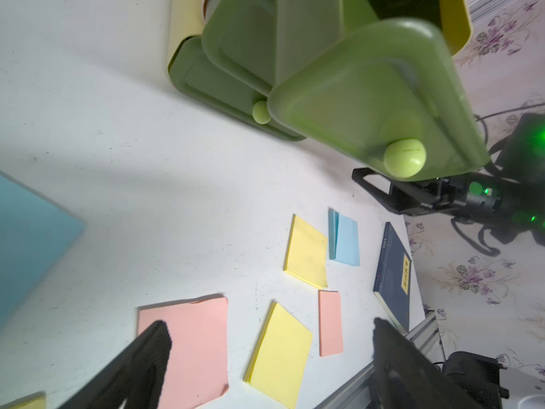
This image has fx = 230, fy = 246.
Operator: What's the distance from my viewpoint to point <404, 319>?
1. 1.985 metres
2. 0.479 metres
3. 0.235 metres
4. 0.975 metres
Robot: 2
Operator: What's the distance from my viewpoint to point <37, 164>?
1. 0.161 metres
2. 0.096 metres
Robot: 1
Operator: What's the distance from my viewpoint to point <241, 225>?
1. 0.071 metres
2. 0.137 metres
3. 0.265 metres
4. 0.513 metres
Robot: 3
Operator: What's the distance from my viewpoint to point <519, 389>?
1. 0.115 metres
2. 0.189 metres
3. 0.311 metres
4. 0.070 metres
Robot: 3
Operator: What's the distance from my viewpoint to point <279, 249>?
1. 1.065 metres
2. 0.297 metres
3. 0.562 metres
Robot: 2
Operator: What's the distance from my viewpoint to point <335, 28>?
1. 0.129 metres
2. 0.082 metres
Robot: 2
